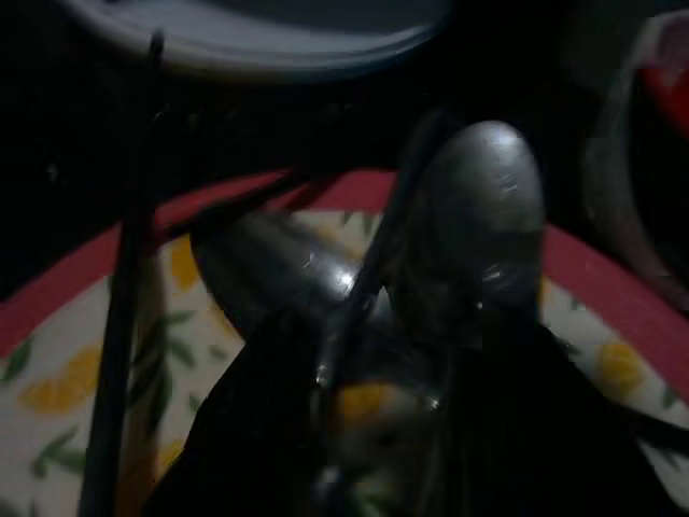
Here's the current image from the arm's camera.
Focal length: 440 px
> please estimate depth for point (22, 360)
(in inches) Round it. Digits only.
4
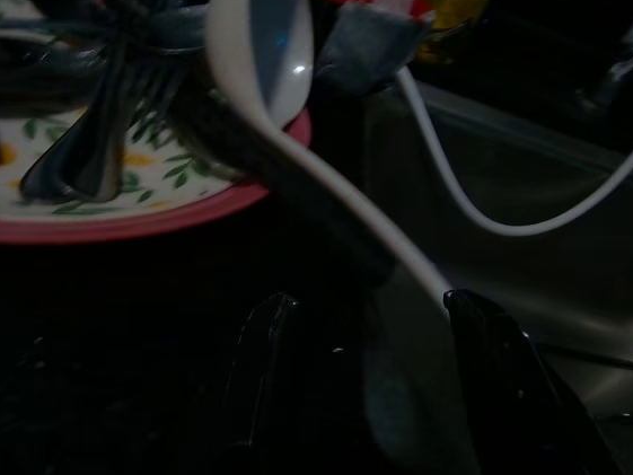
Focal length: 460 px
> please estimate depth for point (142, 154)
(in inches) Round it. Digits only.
7
